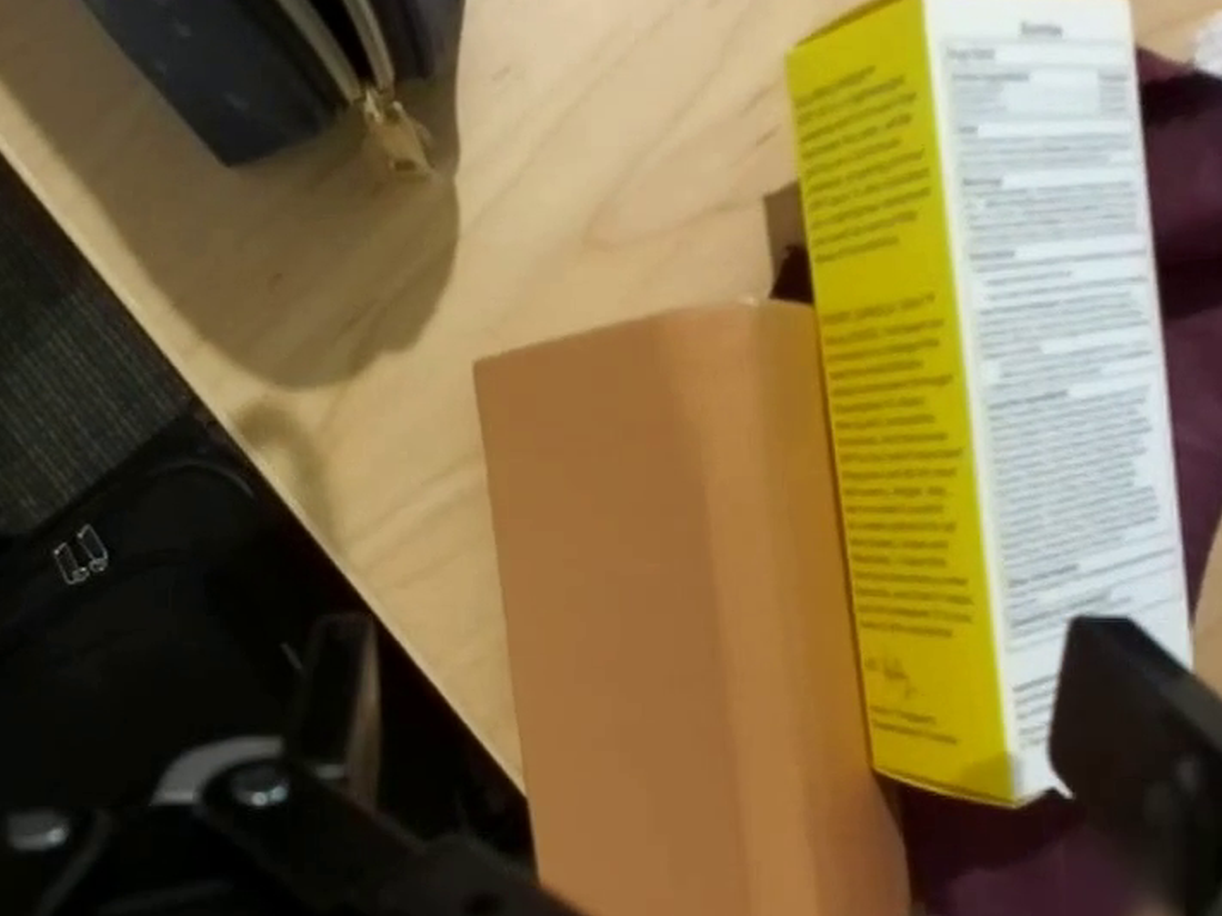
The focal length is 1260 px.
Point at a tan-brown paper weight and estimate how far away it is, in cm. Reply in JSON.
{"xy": [707, 799], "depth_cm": 21.7}
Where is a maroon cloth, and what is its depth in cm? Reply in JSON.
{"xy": [1011, 868], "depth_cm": 24.4}
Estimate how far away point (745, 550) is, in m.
0.202
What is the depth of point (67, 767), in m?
0.854
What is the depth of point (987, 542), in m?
0.201
